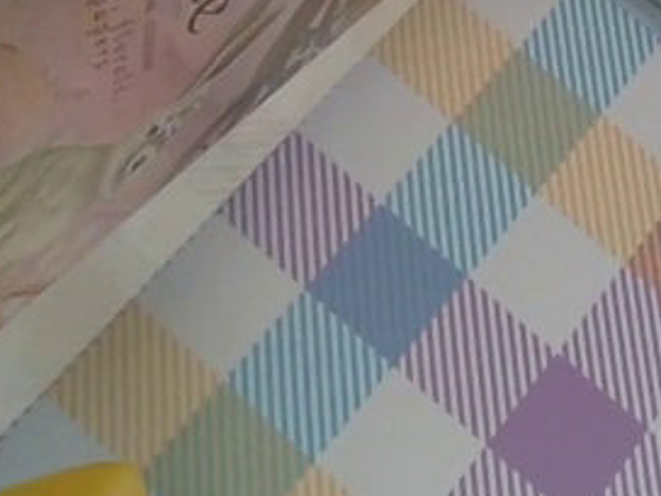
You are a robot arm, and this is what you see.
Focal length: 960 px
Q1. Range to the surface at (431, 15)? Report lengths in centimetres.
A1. Roughly 77.6 cm

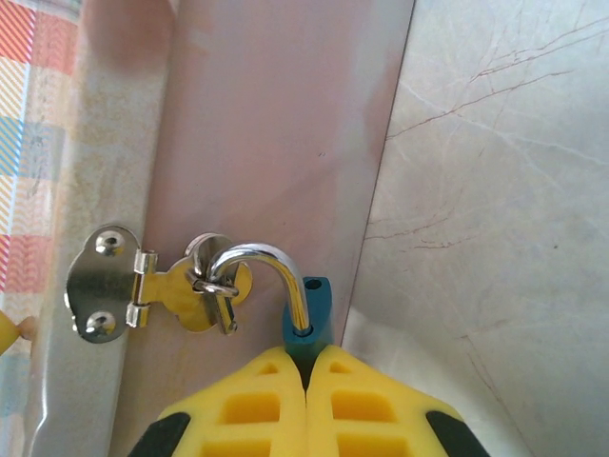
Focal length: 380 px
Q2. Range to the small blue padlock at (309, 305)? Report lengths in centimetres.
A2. Roughly 9.3 cm

